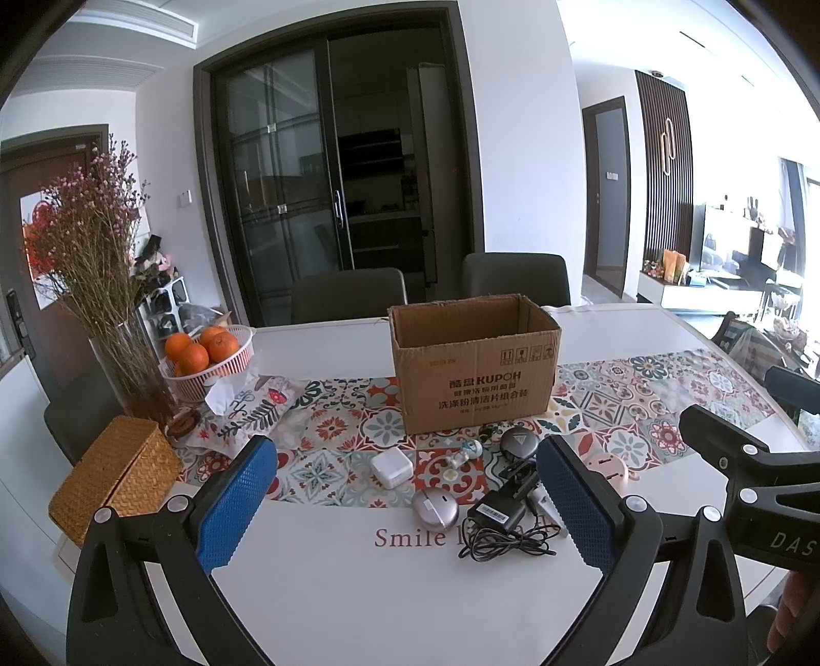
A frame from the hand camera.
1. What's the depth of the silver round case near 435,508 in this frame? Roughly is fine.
322 mm
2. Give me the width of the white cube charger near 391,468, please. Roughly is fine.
47 mm
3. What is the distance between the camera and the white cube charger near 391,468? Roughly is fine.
380 mm
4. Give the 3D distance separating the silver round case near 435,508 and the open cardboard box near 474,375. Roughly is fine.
184 mm
